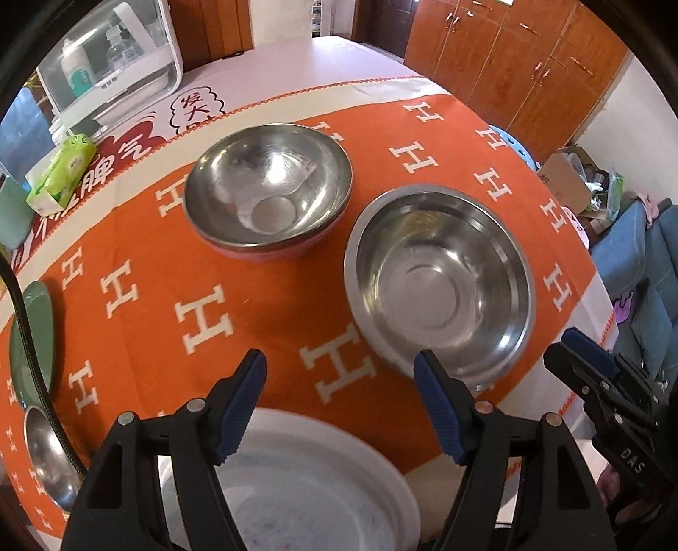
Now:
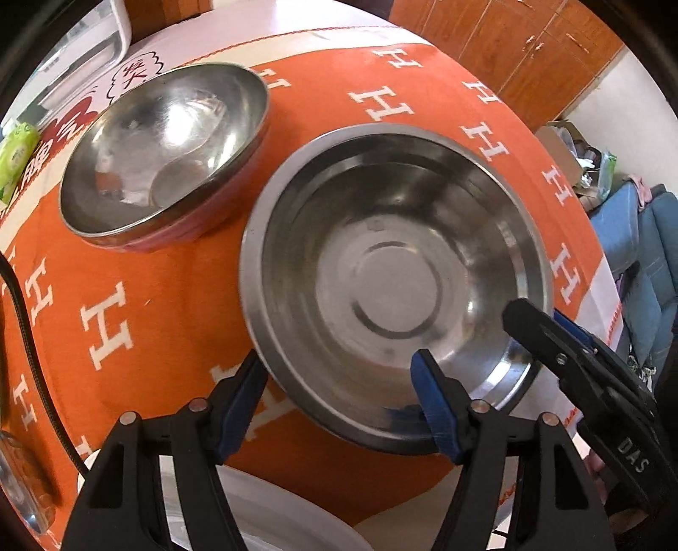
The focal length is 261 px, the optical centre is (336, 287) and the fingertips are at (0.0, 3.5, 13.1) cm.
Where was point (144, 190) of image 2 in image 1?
[248, 215]
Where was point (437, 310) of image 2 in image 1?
[456, 311]
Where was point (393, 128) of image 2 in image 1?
[427, 187]
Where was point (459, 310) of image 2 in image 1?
[472, 311]
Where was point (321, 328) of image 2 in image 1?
[381, 320]
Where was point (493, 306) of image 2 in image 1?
[496, 308]
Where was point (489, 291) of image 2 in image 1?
[493, 299]
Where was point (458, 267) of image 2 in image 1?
[471, 282]
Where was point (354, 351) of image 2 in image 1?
[401, 336]
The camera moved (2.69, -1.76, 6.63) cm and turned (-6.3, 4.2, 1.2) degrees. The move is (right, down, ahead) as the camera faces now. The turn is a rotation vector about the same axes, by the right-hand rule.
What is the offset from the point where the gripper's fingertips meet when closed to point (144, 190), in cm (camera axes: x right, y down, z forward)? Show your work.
Same point in image 1: (248, 215)
Lens distortion: too large to triangulate
Depth by eye ≈ 11.2 cm
Right of the camera ≈ -11.0 cm
Down from the camera ≈ -5.6 cm
From the fingertips = (right, down, depth) − fingertips = (-11.0, -5.6, 11.2) − (0.0, 3.5, 13.1) = (-11.0, -9.1, -1.9) cm
Between the fingers? no
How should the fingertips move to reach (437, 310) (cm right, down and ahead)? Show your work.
Same point in image 1: (456, 311)
Lens distortion: small
Corrected for the turn = (456, 311) rotated by (6.3, -4.2, -1.2) degrees = (433, 280)
Disparity in y = 280 − 310 = -30 px
Pixels from centre = 280 − 287 = -7 px
Depth = (focal length × move down − pixels from centre × move ahead) / disparity = (261 × (-1.76) − (-7) × 6.63) / (-30) = (-459.36 − (-46.41)) / (-30) = -412.95 / (-30) = 13.8 cm
Right of the camera ≈ 5.6 cm
Down from the camera ≈ 1.3 cm
From the fingertips = (right, down, depth) − fingertips = (5.6, 1.3, 13.8) − (0.0, 3.5, 13.1) = (5.6, -2.2, 0.7) cm
Between the fingers? no
